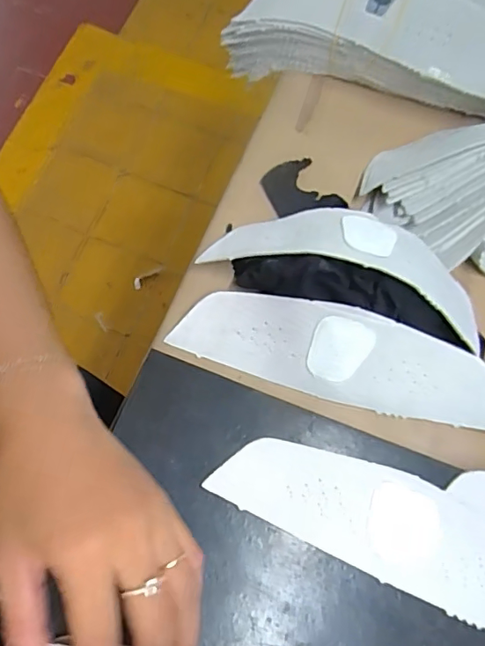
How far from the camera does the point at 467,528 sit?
11.26 inches

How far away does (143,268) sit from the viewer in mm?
1184

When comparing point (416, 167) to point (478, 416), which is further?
point (416, 167)

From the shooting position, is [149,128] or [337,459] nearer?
[337,459]

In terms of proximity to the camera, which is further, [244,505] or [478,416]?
[478,416]

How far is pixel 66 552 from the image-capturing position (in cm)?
17.9

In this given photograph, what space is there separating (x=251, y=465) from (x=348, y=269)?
128 millimetres

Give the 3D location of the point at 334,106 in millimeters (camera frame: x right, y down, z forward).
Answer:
(61, -160, 430)

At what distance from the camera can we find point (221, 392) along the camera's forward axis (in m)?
0.292

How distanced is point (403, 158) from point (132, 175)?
0.978 meters

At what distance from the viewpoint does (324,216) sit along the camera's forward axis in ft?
1.161

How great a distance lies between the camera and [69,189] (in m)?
1.218

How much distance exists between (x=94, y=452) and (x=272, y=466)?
0.108m

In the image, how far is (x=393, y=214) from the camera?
370 mm

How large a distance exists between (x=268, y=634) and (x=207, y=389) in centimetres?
13.3

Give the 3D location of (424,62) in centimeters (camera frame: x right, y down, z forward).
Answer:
(11.3, -16.9, 39.5)

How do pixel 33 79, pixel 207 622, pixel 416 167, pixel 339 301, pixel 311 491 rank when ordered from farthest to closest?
1. pixel 33 79
2. pixel 416 167
3. pixel 339 301
4. pixel 311 491
5. pixel 207 622

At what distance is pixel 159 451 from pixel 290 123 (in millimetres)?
264

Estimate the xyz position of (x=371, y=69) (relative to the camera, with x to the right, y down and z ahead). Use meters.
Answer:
(0.082, -0.174, 0.409)

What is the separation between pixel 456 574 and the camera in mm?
274

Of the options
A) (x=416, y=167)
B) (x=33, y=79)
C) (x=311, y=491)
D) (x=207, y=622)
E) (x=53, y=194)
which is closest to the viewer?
(x=207, y=622)

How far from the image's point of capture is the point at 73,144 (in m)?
1.269
